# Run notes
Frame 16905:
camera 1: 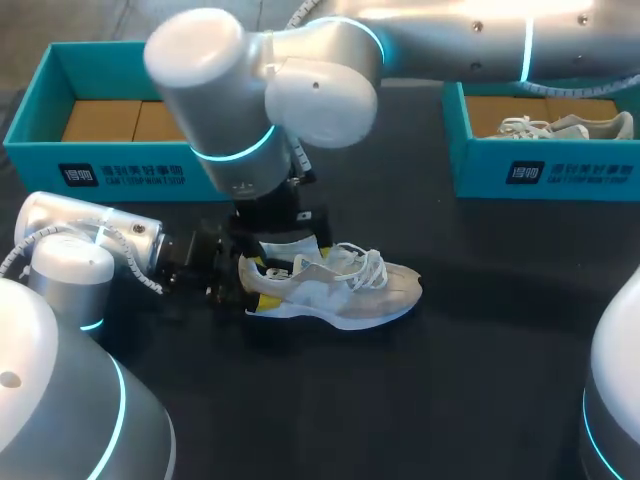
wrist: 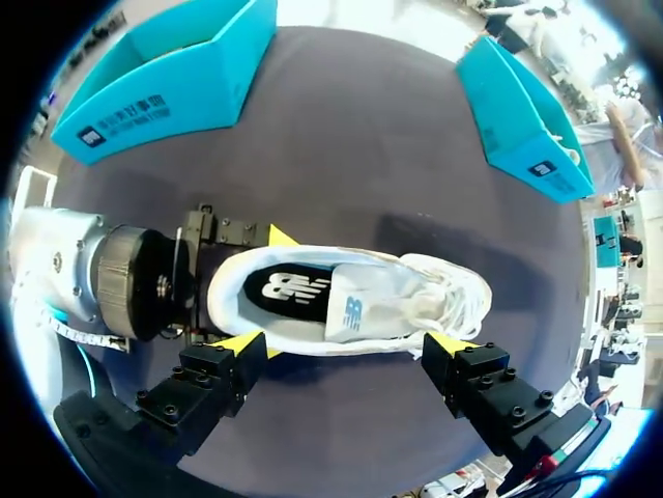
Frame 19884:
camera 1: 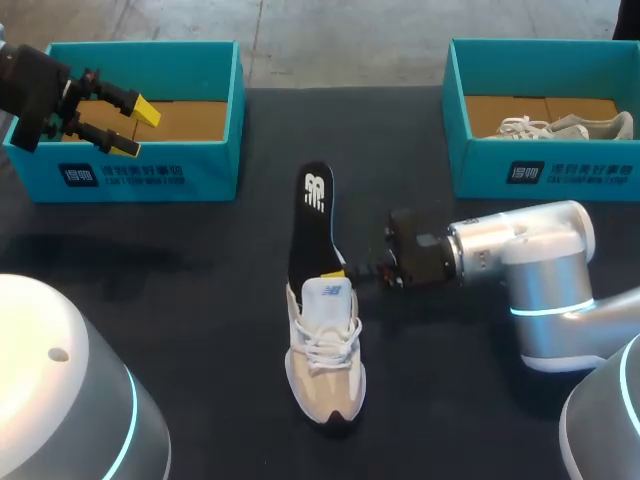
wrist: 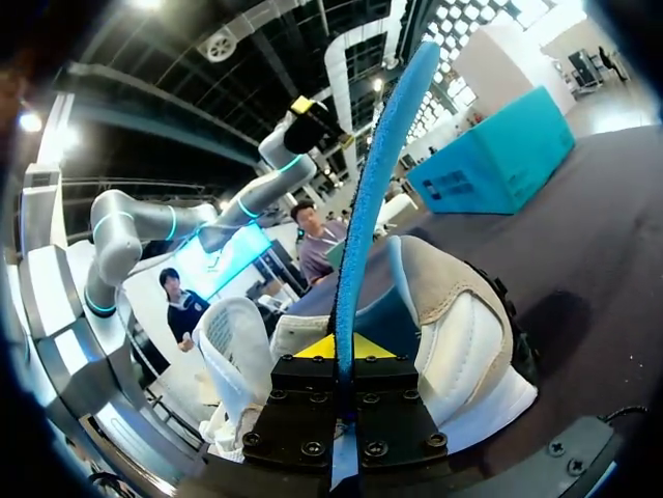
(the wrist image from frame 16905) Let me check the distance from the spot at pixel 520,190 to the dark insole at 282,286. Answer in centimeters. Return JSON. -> {"value_cm": 46.6}
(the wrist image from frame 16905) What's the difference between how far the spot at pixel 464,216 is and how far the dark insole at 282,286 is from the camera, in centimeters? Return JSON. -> {"value_cm": 9.3}
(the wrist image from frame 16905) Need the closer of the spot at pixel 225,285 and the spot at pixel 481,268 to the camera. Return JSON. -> {"value": "spot at pixel 225,285"}
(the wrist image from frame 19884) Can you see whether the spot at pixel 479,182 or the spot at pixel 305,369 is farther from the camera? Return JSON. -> {"value": "spot at pixel 479,182"}
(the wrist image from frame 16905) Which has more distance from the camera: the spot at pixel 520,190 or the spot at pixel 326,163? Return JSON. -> {"value": "spot at pixel 520,190"}
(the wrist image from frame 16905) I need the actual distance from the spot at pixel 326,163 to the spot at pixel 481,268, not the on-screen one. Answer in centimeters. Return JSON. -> {"value_cm": 26.4}
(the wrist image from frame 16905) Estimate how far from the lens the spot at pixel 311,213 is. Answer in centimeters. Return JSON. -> {"value_cm": 23.6}
